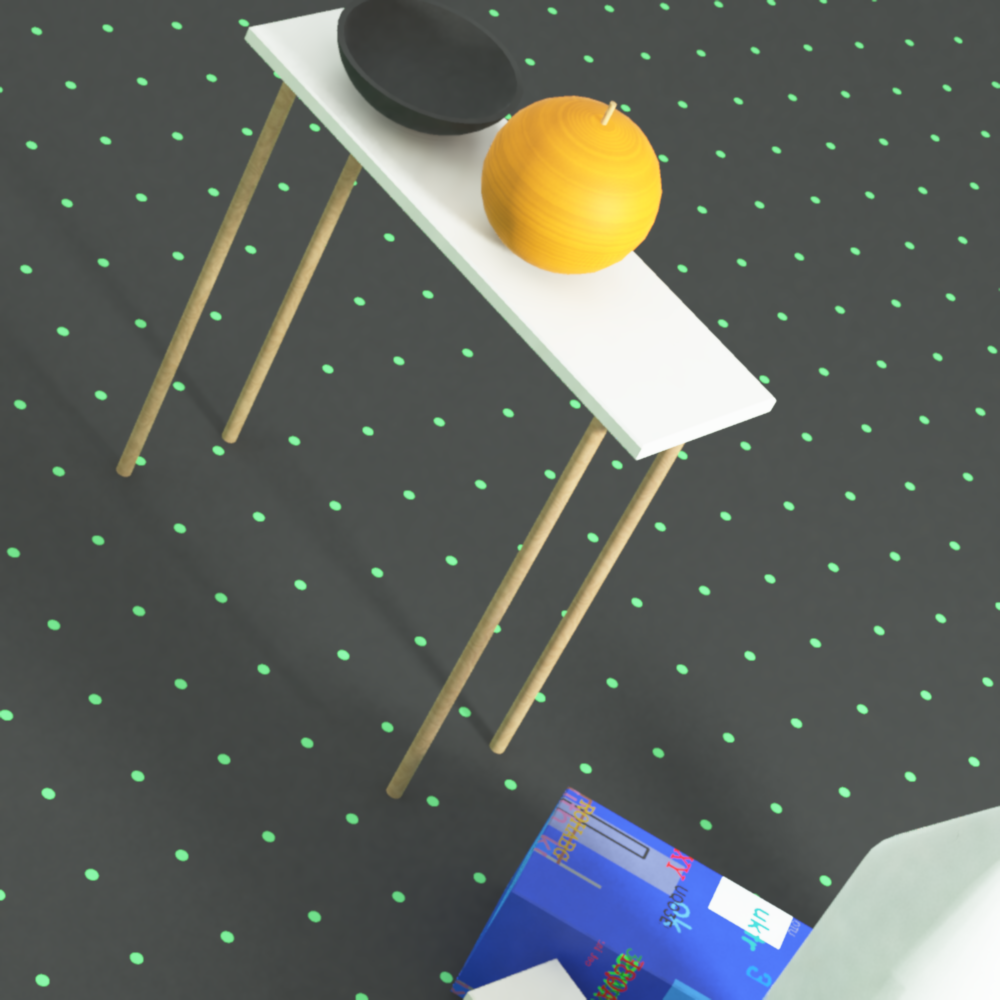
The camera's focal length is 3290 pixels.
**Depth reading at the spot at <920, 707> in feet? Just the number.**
5.3

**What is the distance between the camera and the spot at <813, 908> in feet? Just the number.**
4.9

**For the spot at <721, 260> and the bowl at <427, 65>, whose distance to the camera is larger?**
spot at <721, 260>

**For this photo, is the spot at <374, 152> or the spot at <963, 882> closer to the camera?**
spot at <963, 882>

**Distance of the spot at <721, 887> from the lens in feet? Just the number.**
4.5

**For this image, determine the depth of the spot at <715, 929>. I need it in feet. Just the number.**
4.5

